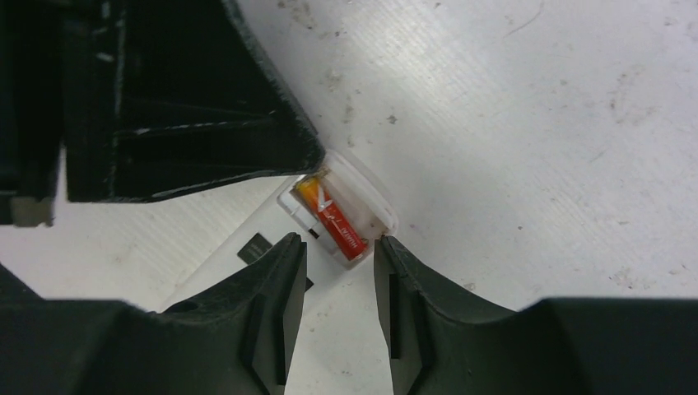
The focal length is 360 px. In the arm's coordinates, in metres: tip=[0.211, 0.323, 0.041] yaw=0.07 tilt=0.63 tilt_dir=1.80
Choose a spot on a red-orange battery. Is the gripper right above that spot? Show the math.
Red-orange battery: at (316, 197)
Spot straight below the gripper: (343, 228)
Gap right in the image: about -0.013 m
Gap up in the image: about 0.014 m
Image right, in the arm's axes = (cos(yaw), sin(yaw)) = (cos(0.07), sin(0.07)) = (0.998, 0.070)
Image up, in the arm's axes = (-sin(yaw), cos(yaw)) = (-0.070, 0.998)
Move = gap right * image right + gap up * image up = -0.013 * (0.998, 0.070) + 0.014 * (-0.070, 0.998) = (-0.014, 0.013) m
New position = tip + move = (0.211, 0.323) + (-0.014, 0.013) = (0.197, 0.336) m
Distance to move = sqrt((-0.014)^2 + 0.013^2) = 0.019 m
Lined up (within 0.02 m)? 0.019 < 0.02, so yes
